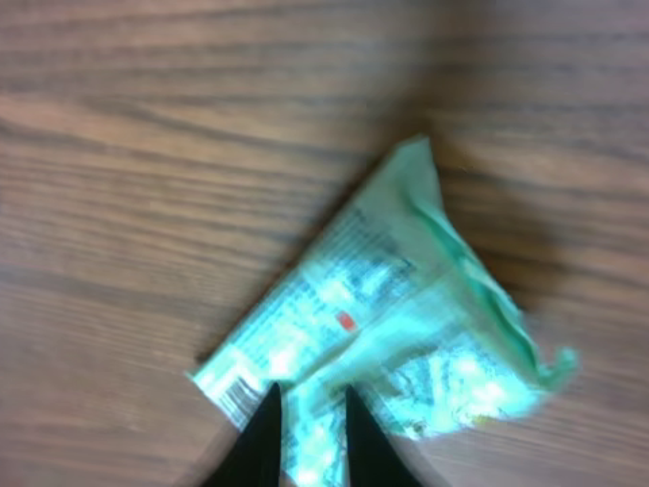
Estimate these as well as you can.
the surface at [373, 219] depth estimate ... 11.7 centimeters.
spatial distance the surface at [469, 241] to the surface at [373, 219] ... 3.4 centimeters.
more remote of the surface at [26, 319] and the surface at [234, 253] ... The surface at [26, 319].
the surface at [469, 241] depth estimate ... 13.1 centimeters.
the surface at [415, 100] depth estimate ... 11.6 centimeters.
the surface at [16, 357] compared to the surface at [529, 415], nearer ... The surface at [529, 415].
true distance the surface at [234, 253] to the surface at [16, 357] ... 14.4 centimeters.
